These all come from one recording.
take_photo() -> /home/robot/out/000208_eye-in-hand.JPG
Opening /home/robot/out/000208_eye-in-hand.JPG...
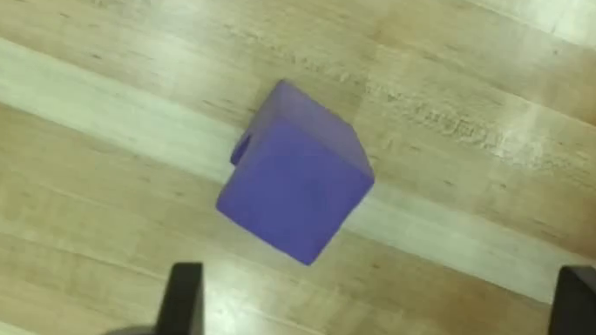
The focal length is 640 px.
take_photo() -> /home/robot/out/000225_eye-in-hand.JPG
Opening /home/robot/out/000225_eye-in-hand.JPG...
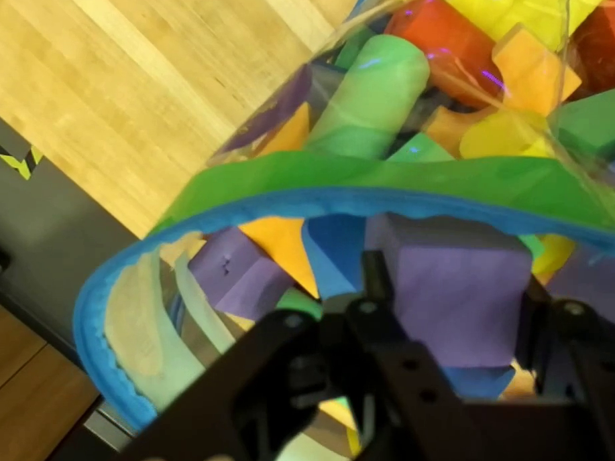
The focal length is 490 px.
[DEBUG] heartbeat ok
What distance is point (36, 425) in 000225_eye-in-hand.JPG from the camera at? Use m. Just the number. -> 2.200
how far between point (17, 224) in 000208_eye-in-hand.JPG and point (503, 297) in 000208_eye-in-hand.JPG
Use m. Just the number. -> 0.226
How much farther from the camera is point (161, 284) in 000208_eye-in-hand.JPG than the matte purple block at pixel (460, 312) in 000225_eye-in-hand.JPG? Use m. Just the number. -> 0.158
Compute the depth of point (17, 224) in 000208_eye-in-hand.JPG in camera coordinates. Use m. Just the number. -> 0.289
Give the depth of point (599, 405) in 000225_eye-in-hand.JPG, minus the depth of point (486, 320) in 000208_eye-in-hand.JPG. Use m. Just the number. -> -0.218
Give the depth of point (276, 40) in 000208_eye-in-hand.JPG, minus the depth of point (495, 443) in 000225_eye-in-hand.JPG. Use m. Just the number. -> 0.185
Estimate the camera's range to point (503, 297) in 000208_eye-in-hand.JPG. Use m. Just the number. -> 0.295
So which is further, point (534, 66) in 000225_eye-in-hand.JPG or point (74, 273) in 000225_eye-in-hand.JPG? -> point (74, 273) in 000225_eye-in-hand.JPG
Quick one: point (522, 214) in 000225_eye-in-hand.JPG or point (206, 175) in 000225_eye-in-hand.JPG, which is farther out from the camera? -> point (206, 175) in 000225_eye-in-hand.JPG
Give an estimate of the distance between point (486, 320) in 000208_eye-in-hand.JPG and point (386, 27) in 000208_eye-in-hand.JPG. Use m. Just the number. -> 0.142
